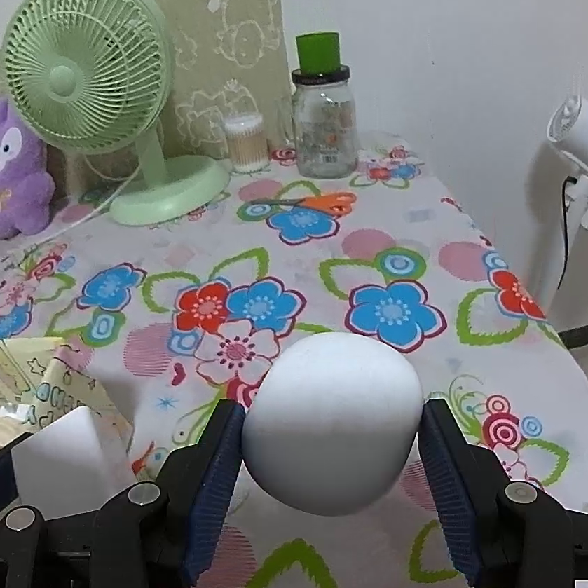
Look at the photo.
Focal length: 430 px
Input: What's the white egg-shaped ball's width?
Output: 44 millimeters
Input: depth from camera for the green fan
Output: 312 millimeters
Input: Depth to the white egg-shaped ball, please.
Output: 110 millimeters
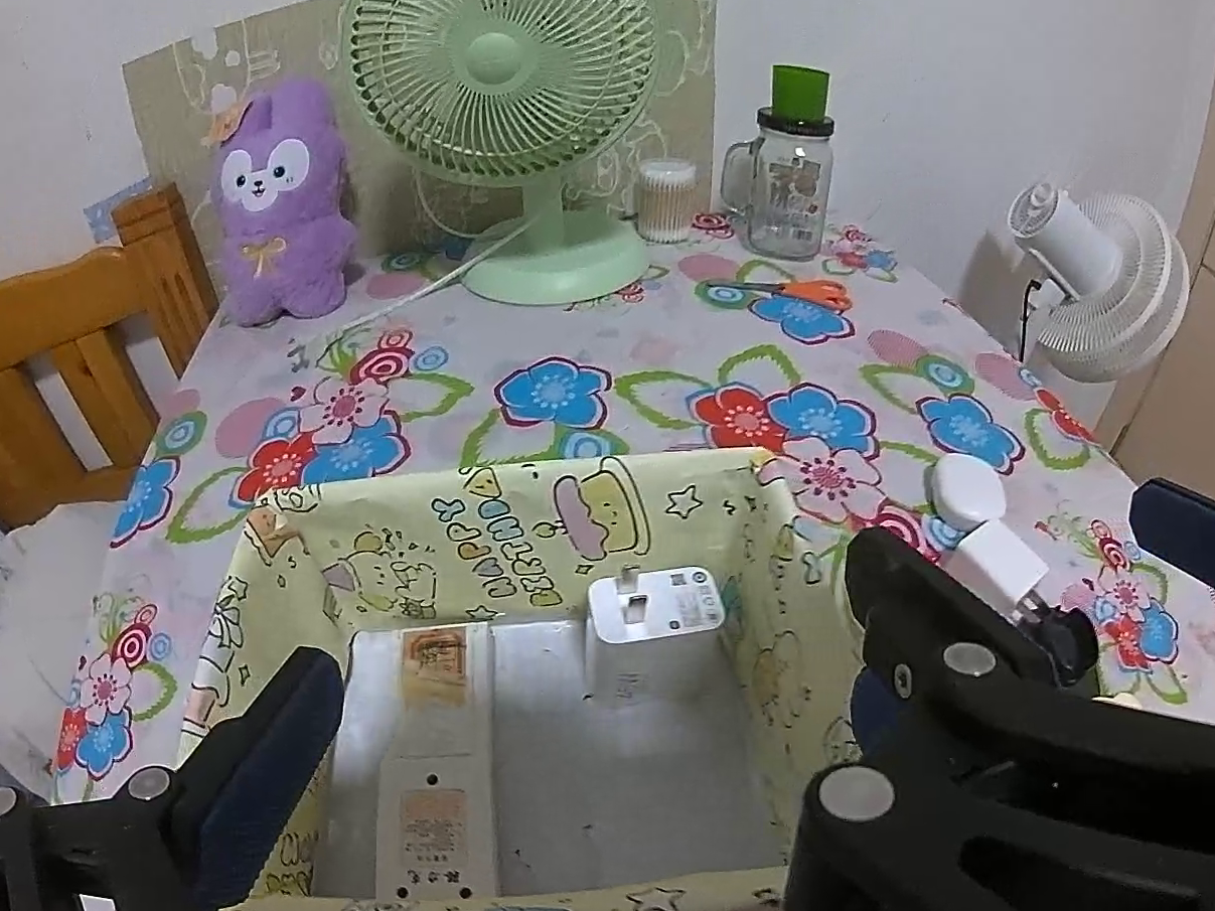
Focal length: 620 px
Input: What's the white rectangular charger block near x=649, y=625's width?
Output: 46 millimeters
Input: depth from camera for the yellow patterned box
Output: 233 millimeters
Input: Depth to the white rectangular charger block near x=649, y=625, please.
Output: 208 millimeters
